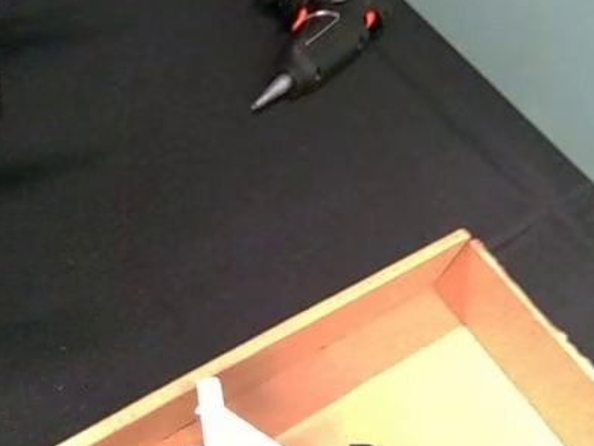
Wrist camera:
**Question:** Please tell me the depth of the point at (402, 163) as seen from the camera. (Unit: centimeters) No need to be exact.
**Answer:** It's roughly 34cm from the lens.

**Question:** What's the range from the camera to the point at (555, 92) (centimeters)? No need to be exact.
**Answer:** Estimated at 68cm.

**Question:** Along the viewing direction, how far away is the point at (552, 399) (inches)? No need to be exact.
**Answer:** It's 10in away.

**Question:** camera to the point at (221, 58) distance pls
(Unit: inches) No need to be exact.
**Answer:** Estimated at 14in.

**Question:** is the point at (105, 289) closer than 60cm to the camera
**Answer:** yes

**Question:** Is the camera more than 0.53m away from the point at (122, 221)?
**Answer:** no

